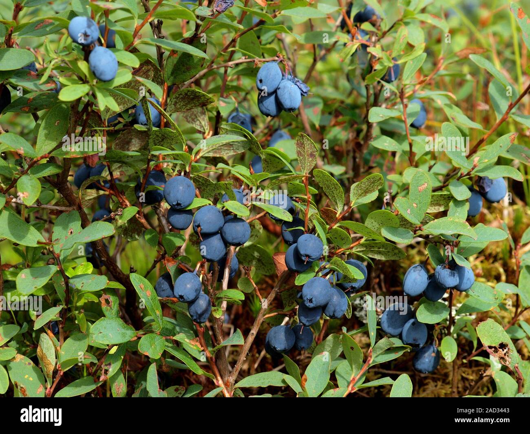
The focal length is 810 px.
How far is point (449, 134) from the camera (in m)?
0.256
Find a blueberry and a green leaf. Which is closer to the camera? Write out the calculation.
Blueberry: pixel (151, 193), depth ≈ 25.3 cm
Green leaf: pixel (148, 297), depth ≈ 23.0 cm
Depths: 23.0 < 25.3
Closer: green leaf
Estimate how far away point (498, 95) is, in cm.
27.8
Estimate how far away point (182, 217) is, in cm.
23.2
